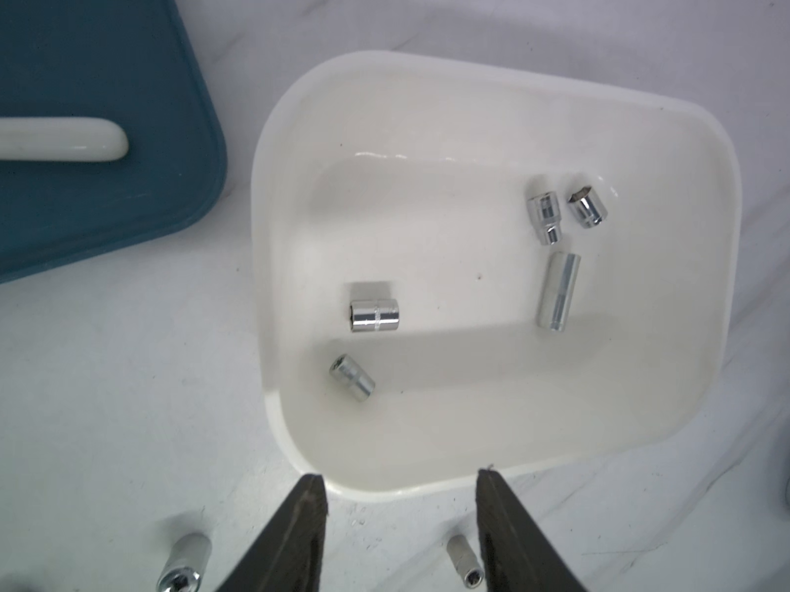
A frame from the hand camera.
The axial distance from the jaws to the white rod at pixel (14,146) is 8 centimetres.
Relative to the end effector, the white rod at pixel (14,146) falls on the left.
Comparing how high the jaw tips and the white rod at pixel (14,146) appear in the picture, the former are lower.
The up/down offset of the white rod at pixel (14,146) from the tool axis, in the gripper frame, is 8 centimetres up.
